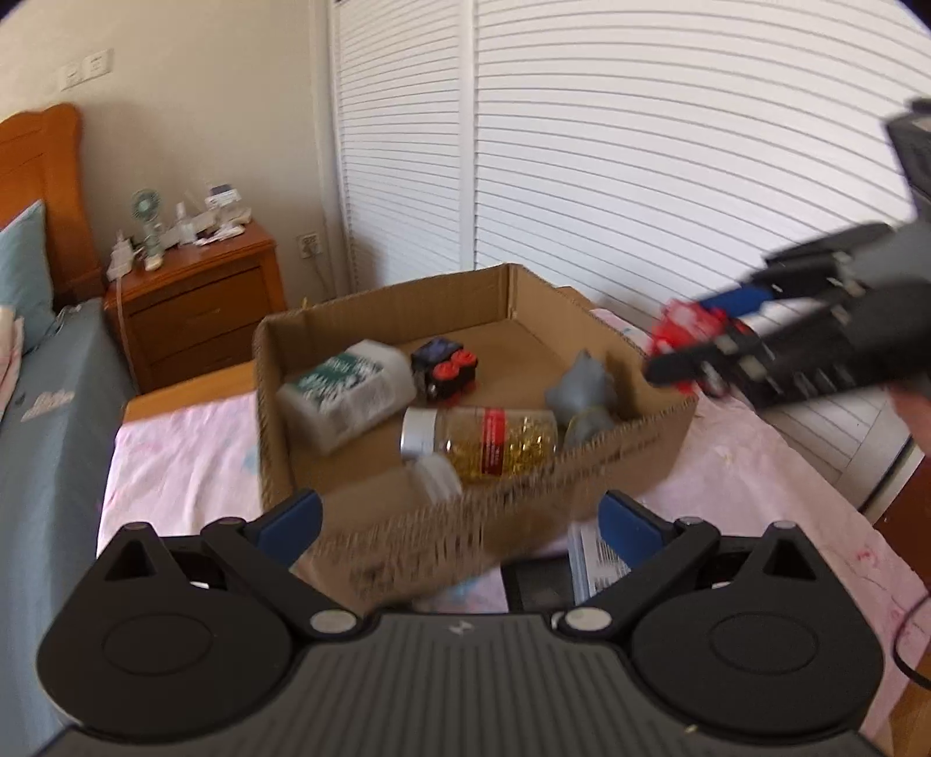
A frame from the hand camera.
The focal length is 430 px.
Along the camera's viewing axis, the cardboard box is 0.181 m out.
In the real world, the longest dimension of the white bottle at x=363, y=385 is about 0.094 m.
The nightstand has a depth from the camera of 0.916 m.
